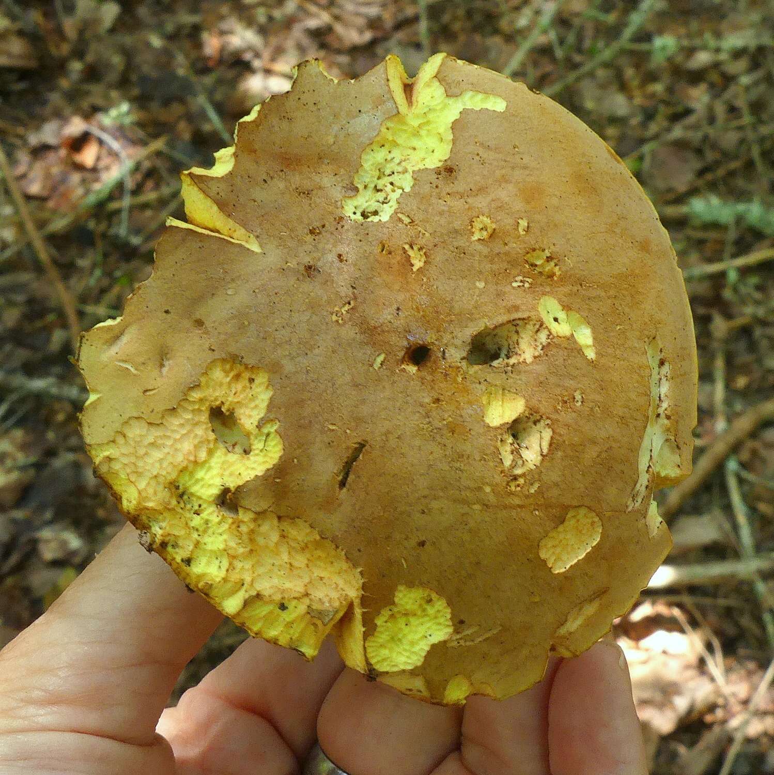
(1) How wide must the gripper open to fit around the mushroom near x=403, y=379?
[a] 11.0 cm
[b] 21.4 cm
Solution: a
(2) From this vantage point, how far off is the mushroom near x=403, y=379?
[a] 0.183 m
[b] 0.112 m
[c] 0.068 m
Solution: a
